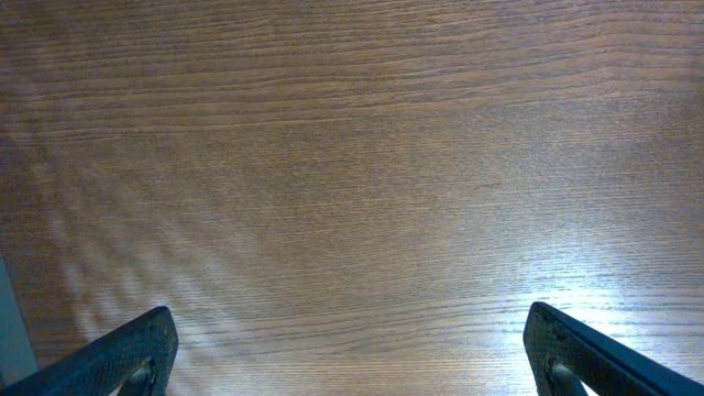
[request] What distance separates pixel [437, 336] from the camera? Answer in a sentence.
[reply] I'd estimate 0.257 m.
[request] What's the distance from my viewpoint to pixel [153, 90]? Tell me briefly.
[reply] 0.222 m.
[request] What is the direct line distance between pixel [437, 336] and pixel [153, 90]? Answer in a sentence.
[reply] My estimate is 0.252 m.
